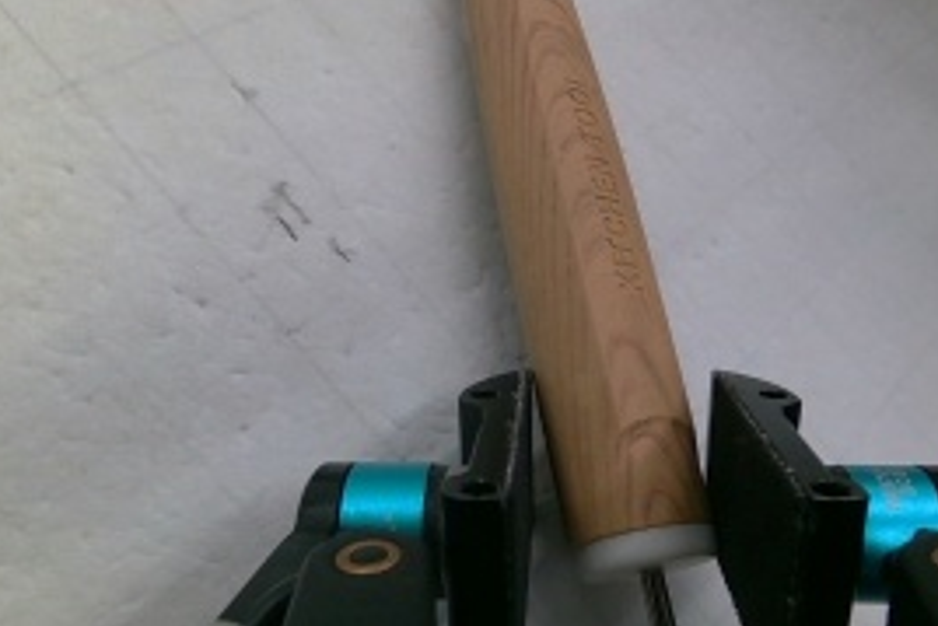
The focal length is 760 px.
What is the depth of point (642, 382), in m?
0.091
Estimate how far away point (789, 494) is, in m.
0.072
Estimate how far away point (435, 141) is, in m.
0.127
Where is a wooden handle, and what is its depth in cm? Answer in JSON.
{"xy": [617, 424], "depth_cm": 9.0}
